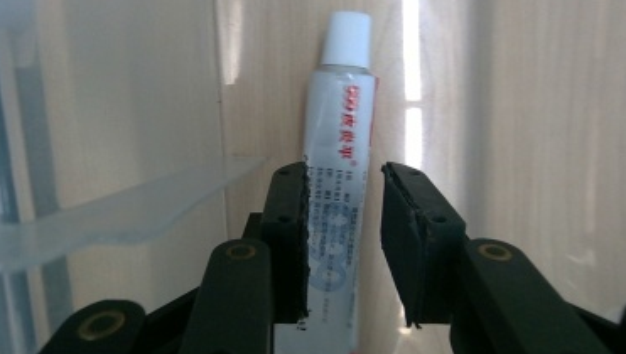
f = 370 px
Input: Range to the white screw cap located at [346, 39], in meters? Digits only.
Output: 0.094
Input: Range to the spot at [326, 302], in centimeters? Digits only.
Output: 9.7
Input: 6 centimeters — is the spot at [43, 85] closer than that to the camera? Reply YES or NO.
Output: NO
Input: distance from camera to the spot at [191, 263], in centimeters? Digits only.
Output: 14.0
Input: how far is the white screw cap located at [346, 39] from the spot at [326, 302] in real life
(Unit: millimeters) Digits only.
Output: 69
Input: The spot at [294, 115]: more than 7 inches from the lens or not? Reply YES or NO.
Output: NO
